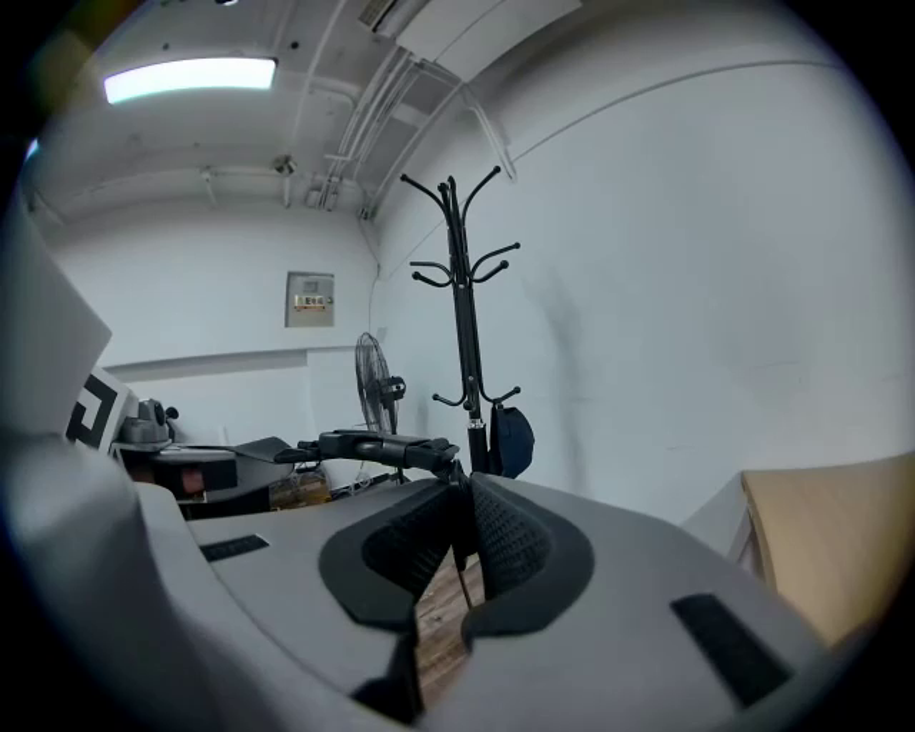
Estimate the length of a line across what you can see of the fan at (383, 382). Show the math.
Actual size ~ 33.2 cm
Edge pixels: (357, 385), (403, 380)
Apparent size = sqrt((403 - 357)**2 + (385 - 380)**2) = 46 px
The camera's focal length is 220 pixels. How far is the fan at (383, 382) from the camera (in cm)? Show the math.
Distance = focal length * actual size / apparent size = 220 * 33.2 / 46 = 158.8 cm
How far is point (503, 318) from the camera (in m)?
1.027
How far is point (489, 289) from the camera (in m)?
1.092
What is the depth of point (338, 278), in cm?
214.6
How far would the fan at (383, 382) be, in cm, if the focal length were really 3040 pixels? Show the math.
Distance = focal length * actual size / apparent size = 3040 * 33.2 / 46 = 2194.1 cm
